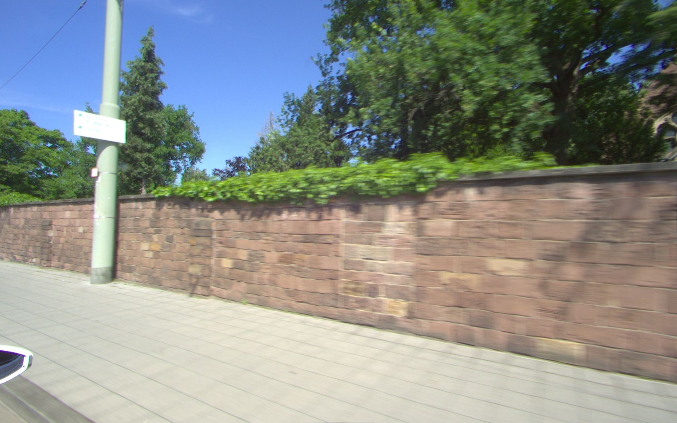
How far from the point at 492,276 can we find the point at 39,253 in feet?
42.2

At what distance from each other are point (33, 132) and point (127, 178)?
3624 centimetres

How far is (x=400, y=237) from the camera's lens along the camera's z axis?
452cm

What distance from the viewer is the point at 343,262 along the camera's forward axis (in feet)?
16.3

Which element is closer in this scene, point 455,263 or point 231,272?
point 455,263

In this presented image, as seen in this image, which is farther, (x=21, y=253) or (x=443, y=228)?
(x=21, y=253)

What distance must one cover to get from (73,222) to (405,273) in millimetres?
9818

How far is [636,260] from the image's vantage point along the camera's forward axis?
3.27 m

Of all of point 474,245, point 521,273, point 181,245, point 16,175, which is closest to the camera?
point 521,273

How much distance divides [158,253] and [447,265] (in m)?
6.09

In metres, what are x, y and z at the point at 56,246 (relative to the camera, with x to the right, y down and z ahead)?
(-8.35, 0.81, 10.25)

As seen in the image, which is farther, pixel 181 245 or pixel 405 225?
pixel 181 245

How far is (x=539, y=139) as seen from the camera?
14681 millimetres

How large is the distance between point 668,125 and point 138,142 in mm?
31115

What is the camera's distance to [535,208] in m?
3.73

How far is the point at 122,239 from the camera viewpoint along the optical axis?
8201 mm

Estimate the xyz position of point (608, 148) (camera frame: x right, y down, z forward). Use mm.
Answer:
(15064, -3704, 19355)

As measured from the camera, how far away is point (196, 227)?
677cm

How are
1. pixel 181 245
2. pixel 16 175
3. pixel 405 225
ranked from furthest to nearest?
pixel 16 175 > pixel 181 245 > pixel 405 225

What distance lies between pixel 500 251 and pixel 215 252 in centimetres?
486

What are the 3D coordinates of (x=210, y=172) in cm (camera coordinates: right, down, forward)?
(-2306, -794, 6223)

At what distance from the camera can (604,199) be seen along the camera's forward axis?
3.41 metres

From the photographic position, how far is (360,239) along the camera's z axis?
190 inches
